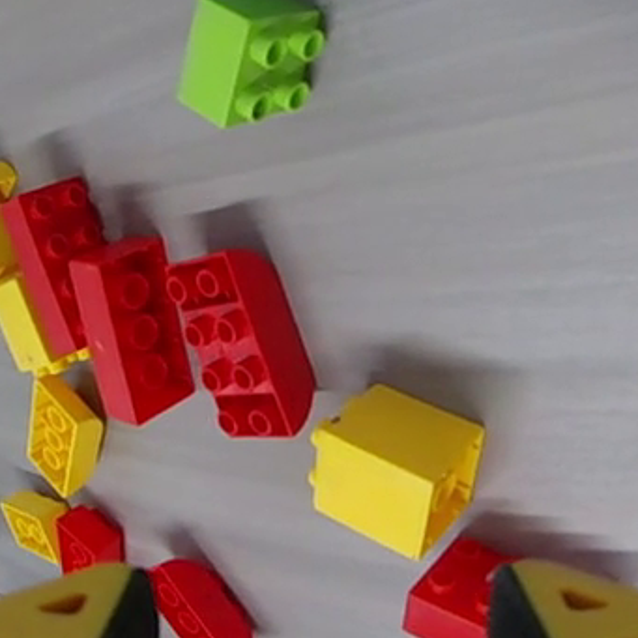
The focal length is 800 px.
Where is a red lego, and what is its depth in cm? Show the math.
Position in the image: (229, 296)
Edge pixels: (211, 254), (281, 436)
Span in the image = sqrt((281 - 211)^2 + (436 - 254)^2) = 195 px
True span ≈ 6.2 cm
Distance from the camera = focal length * true span / span in the image = 800 * 6.2 / 195 = 25.4 cm
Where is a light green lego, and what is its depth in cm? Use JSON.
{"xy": [255, 40], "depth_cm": 19.6}
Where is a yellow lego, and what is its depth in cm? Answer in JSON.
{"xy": [395, 463], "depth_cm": 20.5}
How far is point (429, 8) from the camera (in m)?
0.198
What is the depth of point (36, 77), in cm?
31.0
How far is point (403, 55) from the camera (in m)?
0.206
